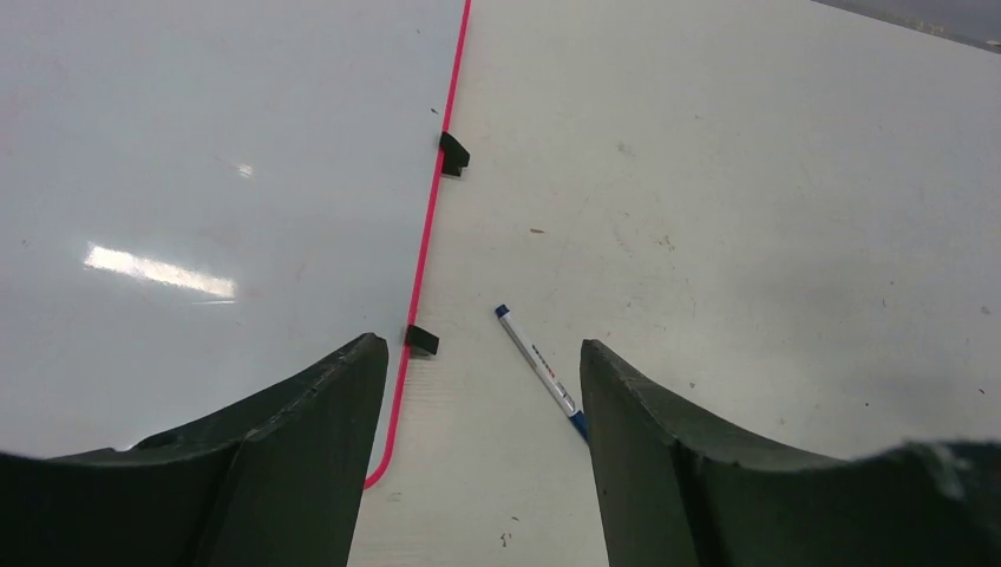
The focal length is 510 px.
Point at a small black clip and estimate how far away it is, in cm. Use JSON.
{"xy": [457, 156], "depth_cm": 40.2}
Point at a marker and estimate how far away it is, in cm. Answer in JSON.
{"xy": [527, 347], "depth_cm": 39.5}
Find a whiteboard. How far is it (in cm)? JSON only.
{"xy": [164, 191], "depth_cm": 30.7}
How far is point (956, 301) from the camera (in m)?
0.550
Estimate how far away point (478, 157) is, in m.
0.435
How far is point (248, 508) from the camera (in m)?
0.071
